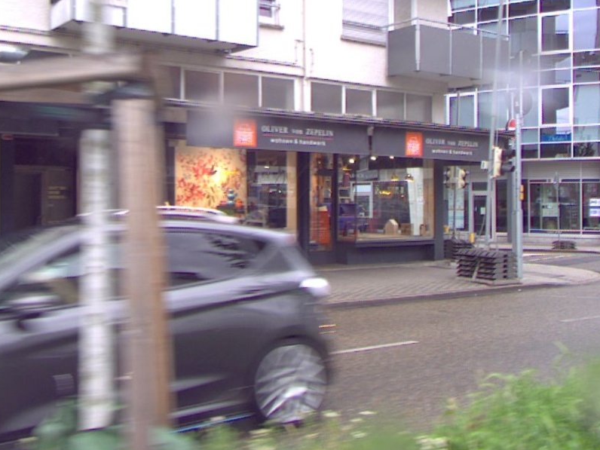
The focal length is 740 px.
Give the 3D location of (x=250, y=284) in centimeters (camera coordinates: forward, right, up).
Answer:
(512, -35, -39)

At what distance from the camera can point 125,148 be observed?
1.99 m

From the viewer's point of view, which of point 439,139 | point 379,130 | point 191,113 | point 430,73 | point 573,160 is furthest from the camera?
point 573,160

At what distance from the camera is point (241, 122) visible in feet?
43.1

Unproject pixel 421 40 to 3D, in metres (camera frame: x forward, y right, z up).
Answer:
(18.15, 2.81, 4.22)

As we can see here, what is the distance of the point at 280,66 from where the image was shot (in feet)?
54.4

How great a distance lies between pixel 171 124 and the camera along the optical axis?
1475cm

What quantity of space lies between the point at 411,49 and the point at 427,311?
979cm

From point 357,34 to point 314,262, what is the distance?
13536 mm

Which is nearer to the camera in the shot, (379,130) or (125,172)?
(125,172)

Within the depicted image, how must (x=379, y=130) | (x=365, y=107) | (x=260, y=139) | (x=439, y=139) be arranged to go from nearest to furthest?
(x=260, y=139), (x=379, y=130), (x=439, y=139), (x=365, y=107)

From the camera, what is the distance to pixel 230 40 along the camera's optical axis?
588 inches

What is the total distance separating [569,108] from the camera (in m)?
33.5

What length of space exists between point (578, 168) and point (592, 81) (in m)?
3.58

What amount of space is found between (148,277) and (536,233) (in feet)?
112

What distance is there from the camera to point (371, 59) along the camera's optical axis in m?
18.5

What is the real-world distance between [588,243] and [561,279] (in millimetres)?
14590

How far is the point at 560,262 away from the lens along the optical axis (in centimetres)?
2122

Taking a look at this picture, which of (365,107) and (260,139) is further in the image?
(365,107)

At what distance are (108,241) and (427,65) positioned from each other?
55.1 ft

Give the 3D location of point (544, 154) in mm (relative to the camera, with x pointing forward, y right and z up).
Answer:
(34880, 10582, 3032)

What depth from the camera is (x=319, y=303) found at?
17.5 ft

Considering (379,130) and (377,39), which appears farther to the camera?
(377,39)
